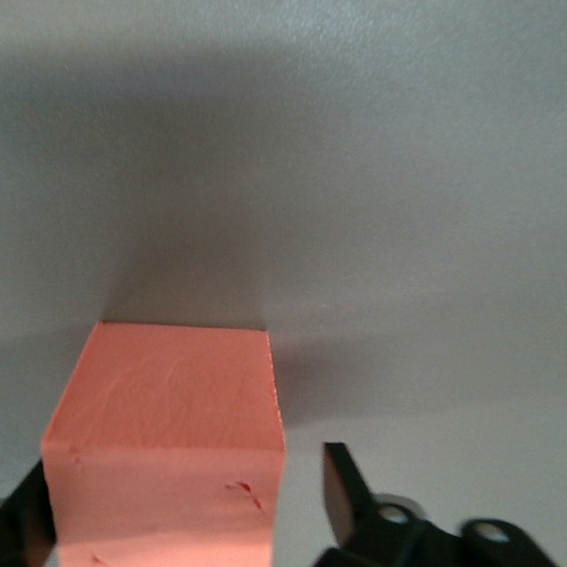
To aim at the block at column 163, row 441, where should the TCP go, across and up or down?
a) left: 0.7 cm, up: 2.4 cm b) left: 0.7 cm, down: 2.4 cm
a
